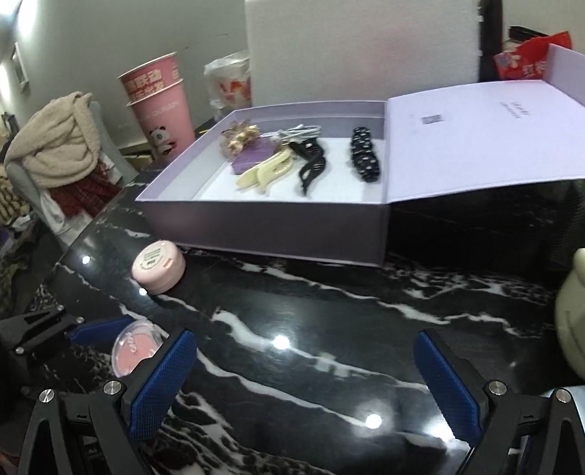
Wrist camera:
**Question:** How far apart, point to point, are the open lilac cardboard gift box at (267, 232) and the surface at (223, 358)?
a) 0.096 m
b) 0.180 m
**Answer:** a) 0.096 m

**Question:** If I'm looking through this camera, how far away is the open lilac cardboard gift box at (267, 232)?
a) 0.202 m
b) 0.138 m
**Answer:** a) 0.202 m

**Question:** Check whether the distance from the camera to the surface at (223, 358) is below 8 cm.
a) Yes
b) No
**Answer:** b) No

